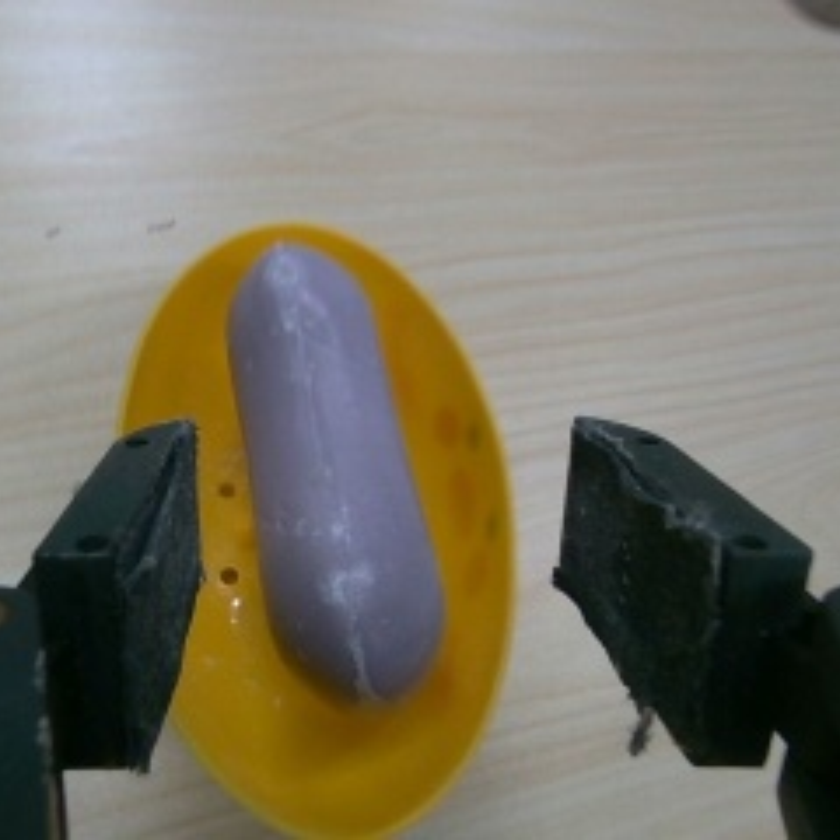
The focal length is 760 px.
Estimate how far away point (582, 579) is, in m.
0.10
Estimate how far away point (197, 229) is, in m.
0.24
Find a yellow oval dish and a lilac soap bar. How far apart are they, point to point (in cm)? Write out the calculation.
Yellow oval dish: pixel (467, 456), depth: about 16.0 cm
Lilac soap bar: pixel (323, 456), depth: about 14.0 cm
Offset across the image: about 3.0 cm
Depth offset = 16.0 - 14.0 = 2.0 cm
Distance = sqrt(offset across the image^2 + depth offset^2) = sqrt(3.0^2 + 2.0^2) = 3.6 cm
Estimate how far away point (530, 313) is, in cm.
24.6
